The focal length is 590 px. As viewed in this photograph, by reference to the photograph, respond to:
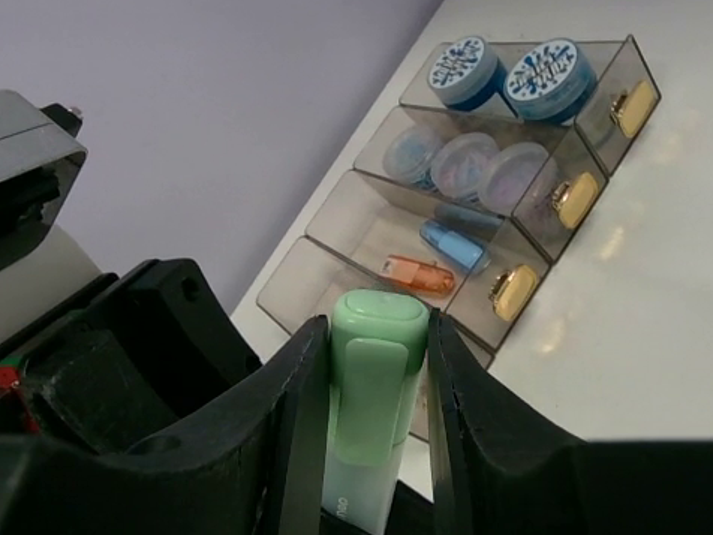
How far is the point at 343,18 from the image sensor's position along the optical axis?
0.71 meters

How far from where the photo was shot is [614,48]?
0.41m

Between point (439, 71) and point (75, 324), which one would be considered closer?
point (75, 324)

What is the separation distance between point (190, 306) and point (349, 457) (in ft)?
0.23

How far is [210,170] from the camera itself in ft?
2.20

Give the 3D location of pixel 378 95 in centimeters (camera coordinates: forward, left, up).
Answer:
(75.5, -2.9, 22.1)

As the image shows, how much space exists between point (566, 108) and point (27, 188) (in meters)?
0.37

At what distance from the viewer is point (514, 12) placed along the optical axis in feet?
2.07

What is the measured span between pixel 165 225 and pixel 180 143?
91mm

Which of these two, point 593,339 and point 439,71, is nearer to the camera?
point 593,339

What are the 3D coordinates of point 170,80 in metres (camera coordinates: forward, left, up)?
(0.625, 0.193, 0.195)

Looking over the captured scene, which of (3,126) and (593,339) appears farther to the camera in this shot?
(593,339)

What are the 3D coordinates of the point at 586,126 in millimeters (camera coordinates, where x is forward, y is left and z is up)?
(400, -160, 98)

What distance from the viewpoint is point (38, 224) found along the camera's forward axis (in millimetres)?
164

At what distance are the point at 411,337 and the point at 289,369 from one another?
3.5cm

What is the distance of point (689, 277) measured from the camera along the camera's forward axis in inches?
13.76

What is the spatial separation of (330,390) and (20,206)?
0.09 meters

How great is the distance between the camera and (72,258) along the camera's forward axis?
184 millimetres

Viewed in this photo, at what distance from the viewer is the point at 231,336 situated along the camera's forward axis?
198mm

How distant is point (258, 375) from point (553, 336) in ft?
1.07

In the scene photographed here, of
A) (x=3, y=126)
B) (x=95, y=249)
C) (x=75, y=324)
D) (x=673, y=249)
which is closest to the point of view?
(x=3, y=126)

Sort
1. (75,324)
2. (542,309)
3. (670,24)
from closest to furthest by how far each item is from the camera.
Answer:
1. (75,324)
2. (542,309)
3. (670,24)

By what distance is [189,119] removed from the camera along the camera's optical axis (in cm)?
64.5
